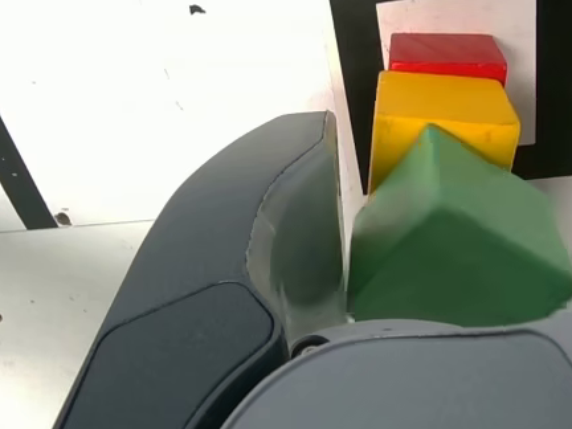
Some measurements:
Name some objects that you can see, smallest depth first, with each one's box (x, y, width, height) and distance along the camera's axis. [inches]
1. yellow block: [369, 72, 151, 120]; 5.9 in
2. red block: [389, 33, 118, 53]; 7.1 in

